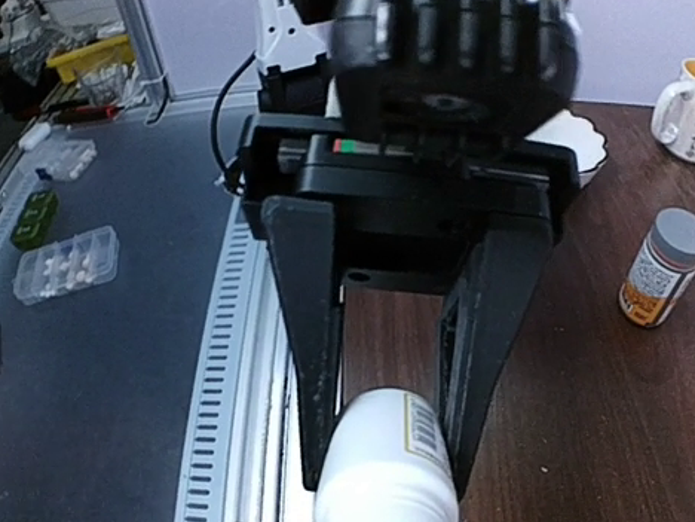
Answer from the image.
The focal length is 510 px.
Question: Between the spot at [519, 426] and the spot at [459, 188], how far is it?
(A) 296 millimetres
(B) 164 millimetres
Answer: A

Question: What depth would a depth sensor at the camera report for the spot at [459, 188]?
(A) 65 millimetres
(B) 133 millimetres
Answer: B

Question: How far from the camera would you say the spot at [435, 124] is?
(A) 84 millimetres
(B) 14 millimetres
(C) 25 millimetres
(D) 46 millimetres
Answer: A

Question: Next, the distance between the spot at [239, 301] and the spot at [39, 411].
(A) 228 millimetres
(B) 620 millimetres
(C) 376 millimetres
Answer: A

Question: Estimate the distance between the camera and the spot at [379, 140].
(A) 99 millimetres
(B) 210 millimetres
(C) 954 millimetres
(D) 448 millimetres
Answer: A

